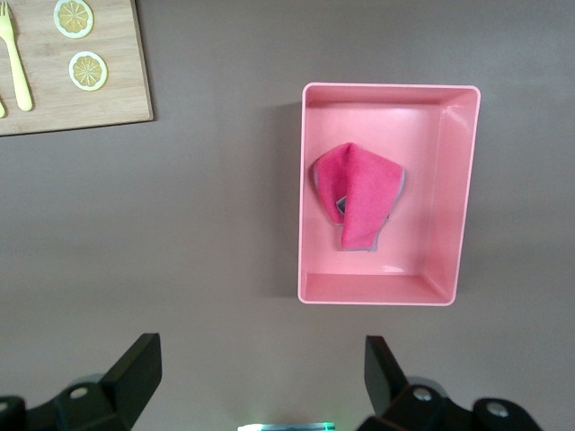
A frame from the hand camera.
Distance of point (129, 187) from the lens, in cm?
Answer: 59.9
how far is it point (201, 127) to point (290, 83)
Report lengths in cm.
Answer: 16.3
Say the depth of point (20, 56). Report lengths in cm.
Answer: 54.2
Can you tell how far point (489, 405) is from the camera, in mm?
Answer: 99
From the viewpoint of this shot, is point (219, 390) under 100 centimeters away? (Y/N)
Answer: Y
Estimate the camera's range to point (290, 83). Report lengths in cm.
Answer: 56.2
